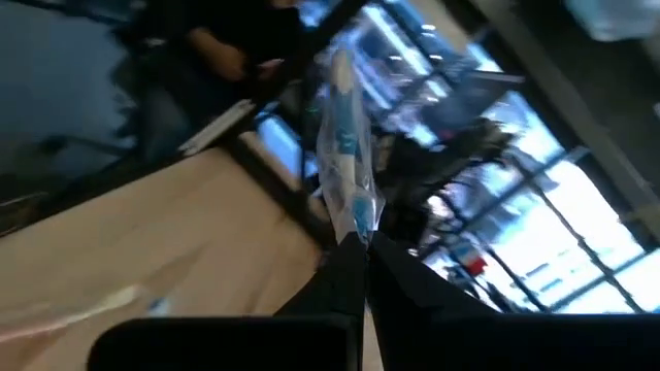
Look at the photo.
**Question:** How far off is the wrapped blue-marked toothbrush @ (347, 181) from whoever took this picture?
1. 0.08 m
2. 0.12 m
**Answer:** 2

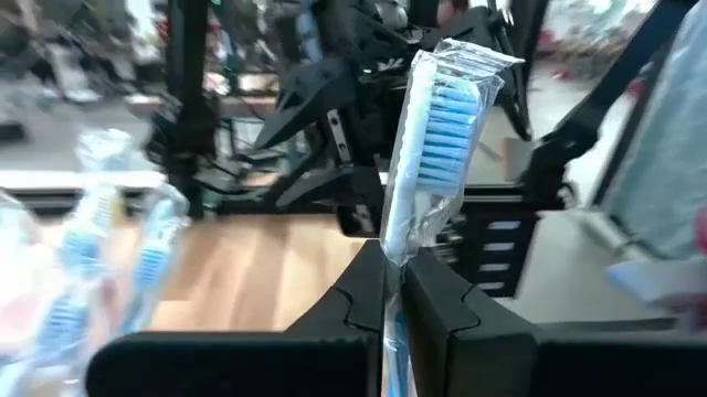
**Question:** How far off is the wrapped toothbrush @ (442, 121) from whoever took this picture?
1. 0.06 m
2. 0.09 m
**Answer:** 2

